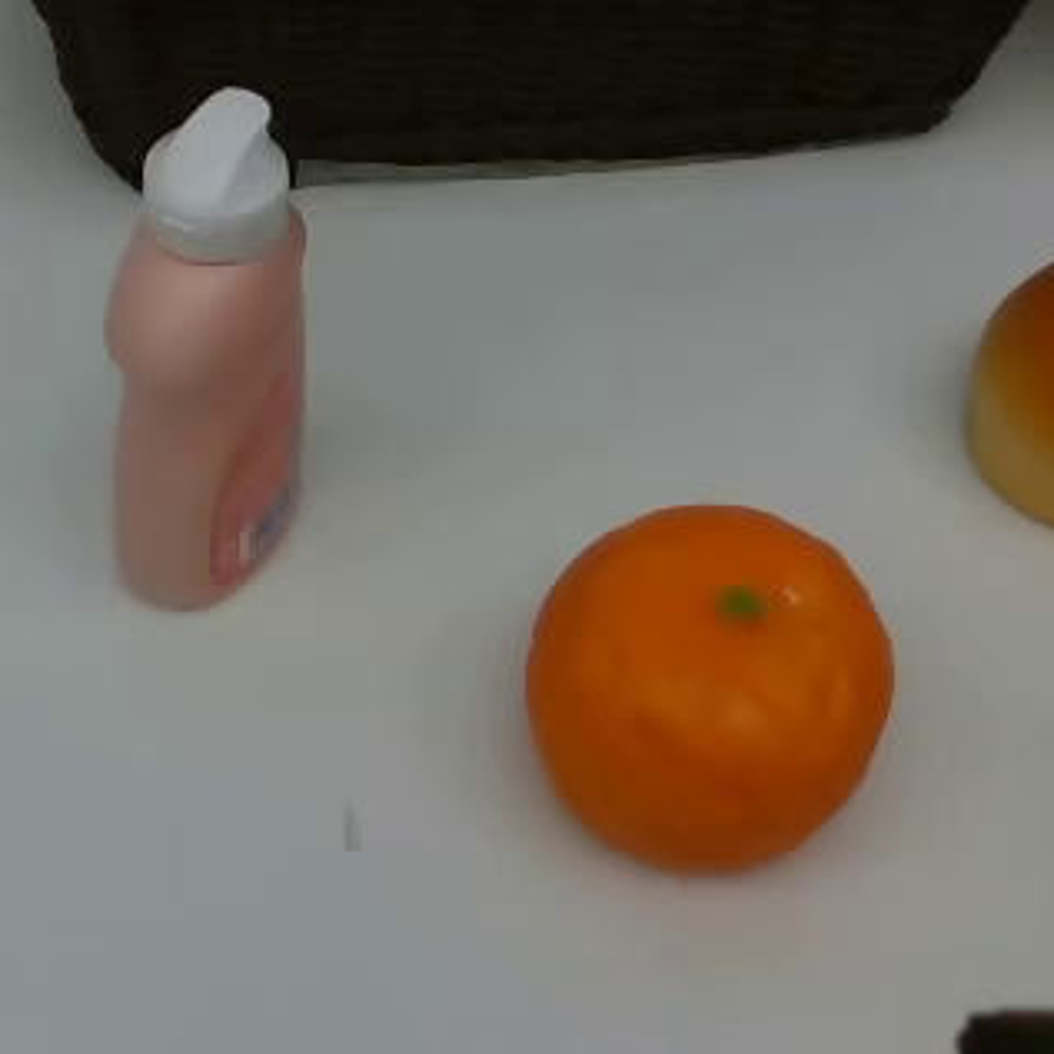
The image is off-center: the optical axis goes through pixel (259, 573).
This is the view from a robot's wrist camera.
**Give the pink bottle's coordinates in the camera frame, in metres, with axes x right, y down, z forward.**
(-0.010, -0.050, 0.390)

